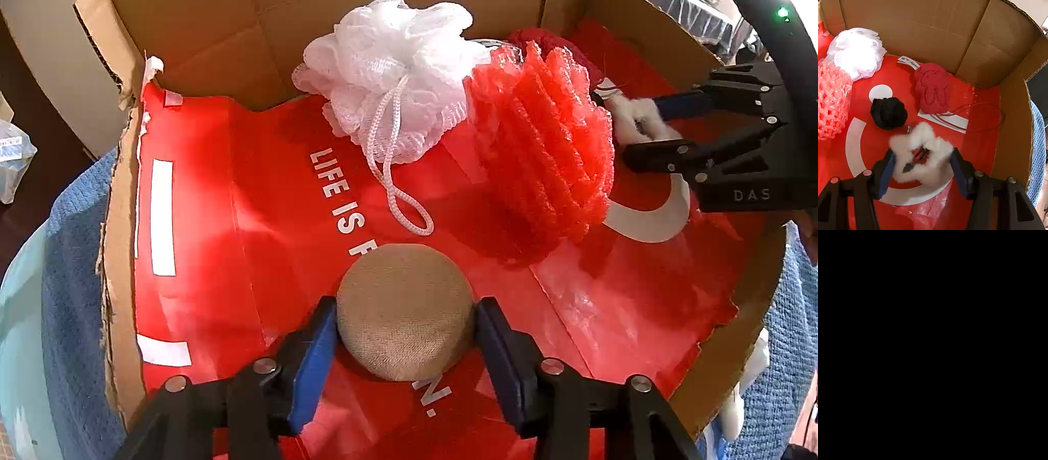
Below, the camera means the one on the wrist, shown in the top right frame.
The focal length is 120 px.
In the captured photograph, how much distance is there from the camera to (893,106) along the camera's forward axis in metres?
0.110

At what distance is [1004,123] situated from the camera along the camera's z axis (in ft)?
0.394

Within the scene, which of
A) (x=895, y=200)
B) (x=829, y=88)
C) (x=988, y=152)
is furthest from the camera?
(x=988, y=152)

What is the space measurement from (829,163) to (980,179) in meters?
0.158

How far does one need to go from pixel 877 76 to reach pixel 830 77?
0.280 feet

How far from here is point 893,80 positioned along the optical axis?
6.13 inches

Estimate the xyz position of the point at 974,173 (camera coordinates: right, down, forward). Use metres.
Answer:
(0.030, 0.040, 0.072)

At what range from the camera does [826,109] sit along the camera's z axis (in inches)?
2.90

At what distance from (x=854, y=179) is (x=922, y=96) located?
0.105 meters

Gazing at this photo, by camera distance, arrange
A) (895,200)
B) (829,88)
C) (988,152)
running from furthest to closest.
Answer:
(988,152)
(895,200)
(829,88)

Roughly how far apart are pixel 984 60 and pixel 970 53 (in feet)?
0.070

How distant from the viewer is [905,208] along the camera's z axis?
98mm

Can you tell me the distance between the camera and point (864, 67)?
122 mm

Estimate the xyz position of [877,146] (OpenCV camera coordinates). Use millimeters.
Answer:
(-61, 35, 119)

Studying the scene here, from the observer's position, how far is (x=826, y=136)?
0.084 m

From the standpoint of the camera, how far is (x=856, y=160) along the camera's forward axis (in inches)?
4.17

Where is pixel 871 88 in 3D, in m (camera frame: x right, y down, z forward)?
(-0.083, -0.038, 0.144)

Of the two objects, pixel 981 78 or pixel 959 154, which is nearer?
pixel 959 154

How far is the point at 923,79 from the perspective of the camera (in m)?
0.134

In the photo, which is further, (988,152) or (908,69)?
(908,69)

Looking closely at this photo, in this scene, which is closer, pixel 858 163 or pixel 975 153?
pixel 858 163

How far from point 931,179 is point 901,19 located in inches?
7.53

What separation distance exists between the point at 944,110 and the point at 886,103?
0.066 meters
